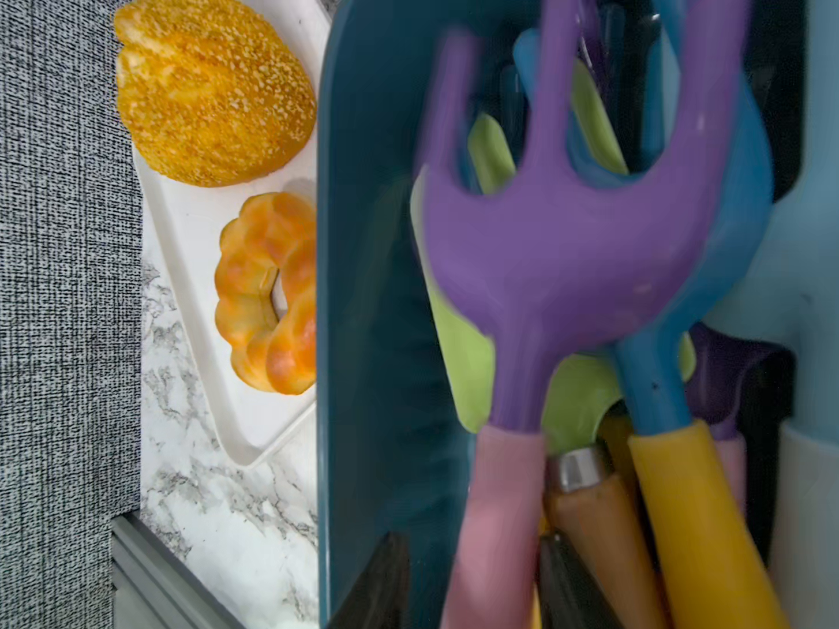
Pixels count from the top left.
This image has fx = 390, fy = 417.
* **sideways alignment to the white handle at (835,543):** right 7 cm
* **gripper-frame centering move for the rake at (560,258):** right 2 cm, up 7 cm
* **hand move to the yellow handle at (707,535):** right 5 cm, up 2 cm, back 1 cm
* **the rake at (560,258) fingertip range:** 7 cm
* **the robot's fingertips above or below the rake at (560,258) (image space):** below
